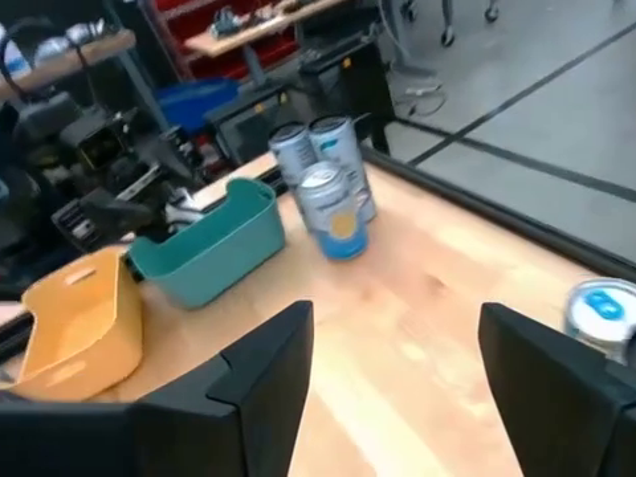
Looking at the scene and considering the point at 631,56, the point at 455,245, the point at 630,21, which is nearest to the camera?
the point at 455,245

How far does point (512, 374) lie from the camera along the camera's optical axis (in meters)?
0.084

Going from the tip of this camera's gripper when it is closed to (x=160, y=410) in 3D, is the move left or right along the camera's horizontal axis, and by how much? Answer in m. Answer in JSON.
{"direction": "left", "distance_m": 0.035}

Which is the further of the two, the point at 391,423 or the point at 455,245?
the point at 455,245

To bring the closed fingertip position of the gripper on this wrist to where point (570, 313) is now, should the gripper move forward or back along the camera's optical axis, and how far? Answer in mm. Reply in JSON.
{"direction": "forward", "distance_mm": 153}

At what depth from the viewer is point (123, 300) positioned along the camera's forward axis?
573 mm

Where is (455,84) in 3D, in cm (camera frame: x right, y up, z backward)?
(99.8, 112.1, -303.8)

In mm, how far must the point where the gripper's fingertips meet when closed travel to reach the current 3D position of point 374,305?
401

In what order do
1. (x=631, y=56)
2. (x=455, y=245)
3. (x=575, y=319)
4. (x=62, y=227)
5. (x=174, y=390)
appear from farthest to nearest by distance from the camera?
(x=631, y=56) > (x=455, y=245) > (x=62, y=227) > (x=575, y=319) > (x=174, y=390)

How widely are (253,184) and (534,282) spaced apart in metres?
0.415

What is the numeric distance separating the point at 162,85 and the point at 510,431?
367.2 cm

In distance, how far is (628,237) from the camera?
145.3 cm

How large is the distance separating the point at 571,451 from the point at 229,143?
97.31 inches

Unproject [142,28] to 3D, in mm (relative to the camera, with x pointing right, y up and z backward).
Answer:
(-1234, 1487, -3158)

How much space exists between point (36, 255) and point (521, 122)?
9.427 feet

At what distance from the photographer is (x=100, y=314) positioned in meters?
0.674

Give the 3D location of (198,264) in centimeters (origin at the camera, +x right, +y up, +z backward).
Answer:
(-15.3, -3.4, -56.9)

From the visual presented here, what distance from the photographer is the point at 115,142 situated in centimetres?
51.2

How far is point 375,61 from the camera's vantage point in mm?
2685

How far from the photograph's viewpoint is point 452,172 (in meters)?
2.172

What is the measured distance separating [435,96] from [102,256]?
2.799 meters

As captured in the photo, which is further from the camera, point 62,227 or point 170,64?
point 170,64

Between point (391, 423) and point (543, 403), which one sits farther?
point (391, 423)

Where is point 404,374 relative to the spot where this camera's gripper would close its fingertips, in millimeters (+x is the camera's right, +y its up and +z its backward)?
(66, -116, -311)

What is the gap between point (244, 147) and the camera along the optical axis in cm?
247.6

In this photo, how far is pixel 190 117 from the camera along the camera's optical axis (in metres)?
2.795

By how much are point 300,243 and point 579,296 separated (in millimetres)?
432
